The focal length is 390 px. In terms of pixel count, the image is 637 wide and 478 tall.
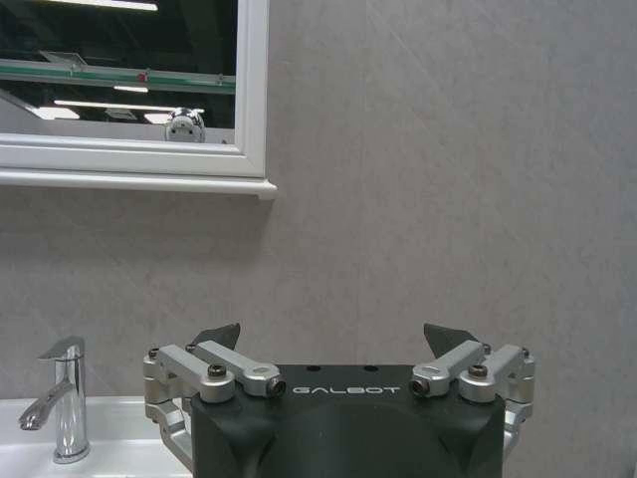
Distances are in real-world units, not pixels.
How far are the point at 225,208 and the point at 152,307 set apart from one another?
209 mm

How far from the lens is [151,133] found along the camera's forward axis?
22.51 inches

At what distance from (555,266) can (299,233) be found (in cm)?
49.4

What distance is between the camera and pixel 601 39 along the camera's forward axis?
70.1cm

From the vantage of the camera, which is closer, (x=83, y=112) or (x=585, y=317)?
(x=83, y=112)

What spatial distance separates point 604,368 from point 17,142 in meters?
1.072

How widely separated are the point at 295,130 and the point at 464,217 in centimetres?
34.0

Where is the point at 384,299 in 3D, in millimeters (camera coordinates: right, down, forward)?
(126, 105, 700)

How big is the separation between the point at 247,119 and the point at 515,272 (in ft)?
1.816

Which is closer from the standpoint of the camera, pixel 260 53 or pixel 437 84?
pixel 260 53

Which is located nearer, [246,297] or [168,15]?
[168,15]

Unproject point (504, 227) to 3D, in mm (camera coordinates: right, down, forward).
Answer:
(350, -25, 714)

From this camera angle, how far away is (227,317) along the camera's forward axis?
26.49 inches

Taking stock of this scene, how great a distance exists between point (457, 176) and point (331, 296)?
310mm

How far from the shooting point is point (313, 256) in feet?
2.225

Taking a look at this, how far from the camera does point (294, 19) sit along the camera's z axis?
2.082ft

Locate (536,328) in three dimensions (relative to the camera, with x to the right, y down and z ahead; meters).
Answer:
(0.427, 0.168, 0.739)

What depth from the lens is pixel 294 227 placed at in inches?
26.38

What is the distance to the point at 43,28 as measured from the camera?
21.36 inches

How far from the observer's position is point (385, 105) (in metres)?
0.667

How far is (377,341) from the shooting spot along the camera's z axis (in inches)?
27.81
